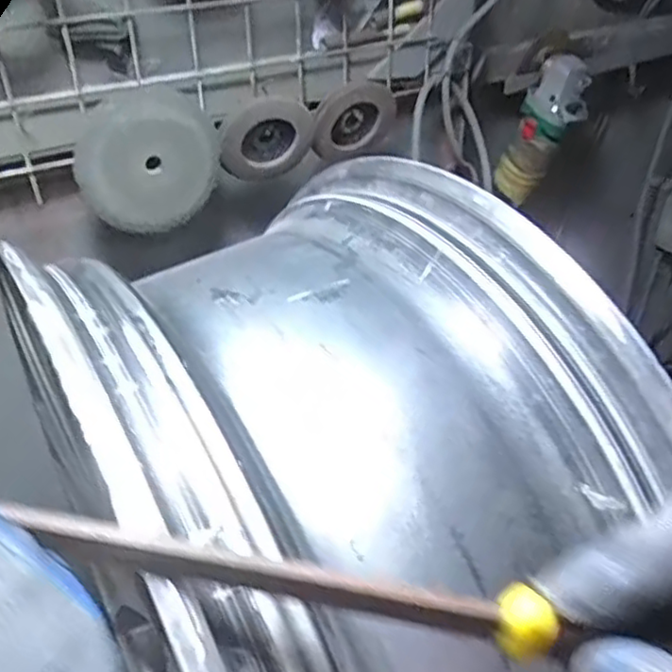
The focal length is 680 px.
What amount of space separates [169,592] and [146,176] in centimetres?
46.2

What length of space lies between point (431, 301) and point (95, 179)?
368 millimetres

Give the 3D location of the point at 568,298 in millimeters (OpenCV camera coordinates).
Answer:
(111, -18, 326)

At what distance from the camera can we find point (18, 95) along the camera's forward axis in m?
0.53

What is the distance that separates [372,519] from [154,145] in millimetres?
431

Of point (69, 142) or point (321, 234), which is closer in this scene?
point (321, 234)

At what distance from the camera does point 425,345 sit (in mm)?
326

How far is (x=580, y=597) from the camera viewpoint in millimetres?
197

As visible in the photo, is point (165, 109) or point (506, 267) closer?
point (506, 267)

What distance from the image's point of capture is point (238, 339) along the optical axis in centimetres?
32.6

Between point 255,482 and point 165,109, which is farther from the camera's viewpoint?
point 165,109

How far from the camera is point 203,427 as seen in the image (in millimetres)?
262

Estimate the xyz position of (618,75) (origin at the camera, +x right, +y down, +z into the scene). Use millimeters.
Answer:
(386, -355, 929)

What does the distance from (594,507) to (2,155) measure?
0.50 m

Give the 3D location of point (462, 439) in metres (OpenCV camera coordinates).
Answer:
(0.057, 0.046, 0.304)

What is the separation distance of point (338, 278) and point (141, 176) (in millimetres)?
314

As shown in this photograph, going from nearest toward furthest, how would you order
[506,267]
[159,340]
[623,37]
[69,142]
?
[159,340] → [506,267] → [69,142] → [623,37]

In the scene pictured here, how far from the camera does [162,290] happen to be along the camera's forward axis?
0.38 meters

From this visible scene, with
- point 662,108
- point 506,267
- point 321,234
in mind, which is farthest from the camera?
point 662,108

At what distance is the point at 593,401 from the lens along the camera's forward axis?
0.31m

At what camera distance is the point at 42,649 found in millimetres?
188

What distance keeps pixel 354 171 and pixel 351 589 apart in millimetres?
307

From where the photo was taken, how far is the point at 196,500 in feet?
0.80
